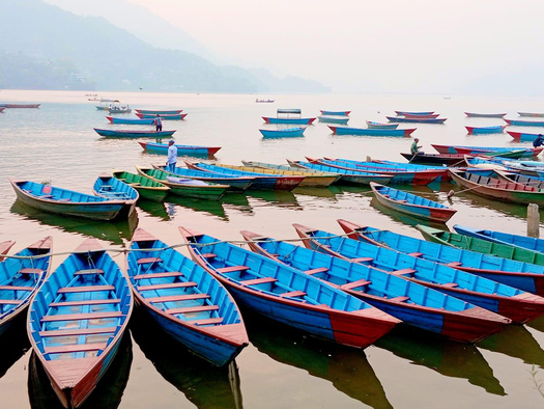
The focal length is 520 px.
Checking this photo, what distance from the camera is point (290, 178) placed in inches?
1126

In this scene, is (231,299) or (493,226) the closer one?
(231,299)

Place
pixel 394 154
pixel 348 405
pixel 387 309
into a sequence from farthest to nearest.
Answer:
pixel 394 154, pixel 387 309, pixel 348 405

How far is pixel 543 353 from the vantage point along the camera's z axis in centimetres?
1257

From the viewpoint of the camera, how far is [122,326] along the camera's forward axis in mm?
10515

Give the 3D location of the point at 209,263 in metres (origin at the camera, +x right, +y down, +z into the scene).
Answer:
(-1.84, 1.72, 15.33)

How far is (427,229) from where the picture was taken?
18630 millimetres

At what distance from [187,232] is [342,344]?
6918 millimetres

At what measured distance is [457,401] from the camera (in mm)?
10585

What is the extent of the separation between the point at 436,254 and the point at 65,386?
11.8 m

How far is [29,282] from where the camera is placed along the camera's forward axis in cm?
1389

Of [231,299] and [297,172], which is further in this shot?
[297,172]

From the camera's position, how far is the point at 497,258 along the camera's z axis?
15.2 m

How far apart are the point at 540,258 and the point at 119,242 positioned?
1486cm

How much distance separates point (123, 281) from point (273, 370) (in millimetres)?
4295

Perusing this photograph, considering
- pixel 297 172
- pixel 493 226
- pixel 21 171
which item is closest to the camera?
pixel 493 226

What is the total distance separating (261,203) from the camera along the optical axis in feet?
89.8

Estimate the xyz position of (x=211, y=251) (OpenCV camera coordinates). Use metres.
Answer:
(-1.86, 1.45, 16.01)

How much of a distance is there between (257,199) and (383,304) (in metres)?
16.4

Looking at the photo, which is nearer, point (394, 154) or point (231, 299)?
point (231, 299)

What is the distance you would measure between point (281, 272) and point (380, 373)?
151 inches

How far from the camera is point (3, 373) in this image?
11.0 metres

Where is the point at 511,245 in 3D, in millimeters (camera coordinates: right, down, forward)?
(7579, 1285, 16762)
